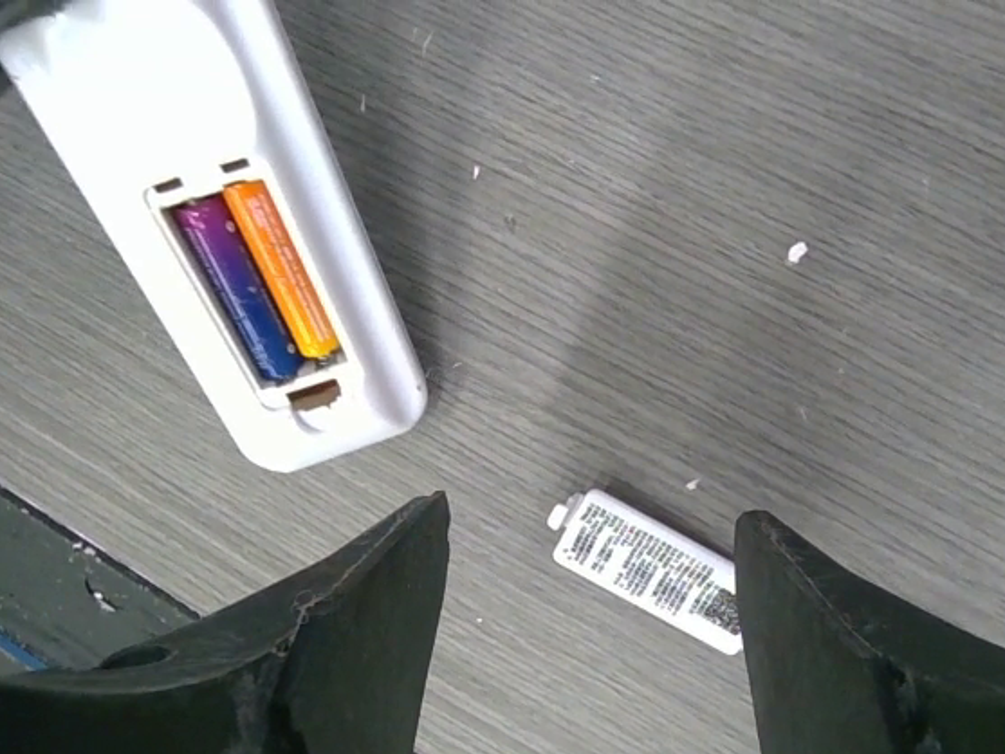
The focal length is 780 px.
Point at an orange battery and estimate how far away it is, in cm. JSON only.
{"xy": [251, 202], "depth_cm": 16.7}
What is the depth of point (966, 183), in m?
0.17
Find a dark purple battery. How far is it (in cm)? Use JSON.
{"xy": [202, 217], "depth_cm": 16.8}
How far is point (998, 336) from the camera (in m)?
0.17
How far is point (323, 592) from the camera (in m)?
0.10
